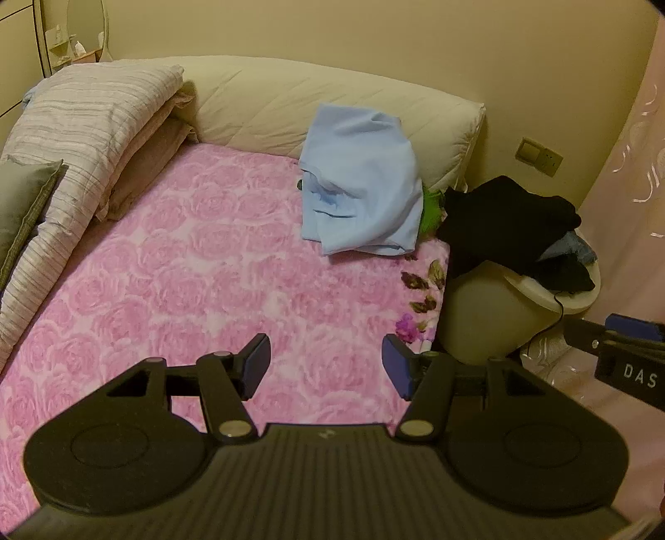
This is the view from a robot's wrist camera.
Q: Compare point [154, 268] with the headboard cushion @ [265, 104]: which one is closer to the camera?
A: point [154, 268]
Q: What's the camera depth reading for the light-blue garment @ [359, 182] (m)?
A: 0.660
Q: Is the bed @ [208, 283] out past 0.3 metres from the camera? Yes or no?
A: yes
